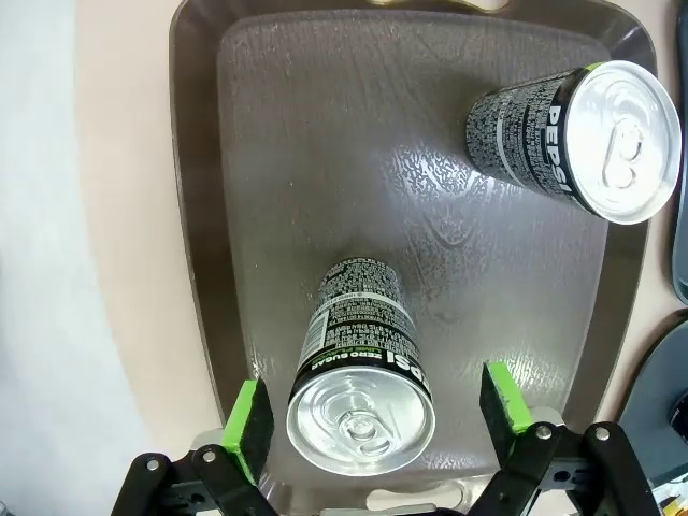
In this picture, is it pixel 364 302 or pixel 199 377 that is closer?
pixel 364 302

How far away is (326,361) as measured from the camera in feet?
0.415

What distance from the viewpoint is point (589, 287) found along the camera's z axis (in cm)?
23.6

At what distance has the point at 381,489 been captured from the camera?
0.304 meters

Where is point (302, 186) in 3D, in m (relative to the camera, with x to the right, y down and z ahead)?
(-0.023, -0.043, 0.216)

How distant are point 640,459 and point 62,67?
648mm

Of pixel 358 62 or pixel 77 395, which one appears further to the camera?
pixel 77 395

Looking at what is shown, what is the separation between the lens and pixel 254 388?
13.6 centimetres

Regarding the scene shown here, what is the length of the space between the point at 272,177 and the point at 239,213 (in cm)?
2.9

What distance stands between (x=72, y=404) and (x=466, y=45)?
42.7cm

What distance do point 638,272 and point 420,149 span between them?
6.57 inches

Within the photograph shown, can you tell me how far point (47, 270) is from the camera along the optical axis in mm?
242

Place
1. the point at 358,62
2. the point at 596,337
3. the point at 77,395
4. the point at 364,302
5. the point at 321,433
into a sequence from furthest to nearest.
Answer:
the point at 77,395
the point at 596,337
the point at 358,62
the point at 364,302
the point at 321,433

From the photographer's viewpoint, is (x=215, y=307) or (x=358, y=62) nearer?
(x=358, y=62)

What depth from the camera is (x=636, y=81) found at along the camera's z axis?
86 millimetres

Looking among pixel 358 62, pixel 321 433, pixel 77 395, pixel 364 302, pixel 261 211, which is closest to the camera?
pixel 321 433

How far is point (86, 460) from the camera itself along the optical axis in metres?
0.322

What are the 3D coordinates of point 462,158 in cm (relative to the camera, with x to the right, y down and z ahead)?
(6.7, -5.9, 20.9)

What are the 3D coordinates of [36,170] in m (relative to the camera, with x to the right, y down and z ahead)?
(-0.223, -0.067, 0.214)

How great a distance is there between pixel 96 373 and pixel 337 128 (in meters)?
0.272

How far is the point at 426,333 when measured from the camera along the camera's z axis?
9.77 inches

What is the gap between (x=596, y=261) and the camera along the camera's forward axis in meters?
0.229

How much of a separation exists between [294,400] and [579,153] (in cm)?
11.8
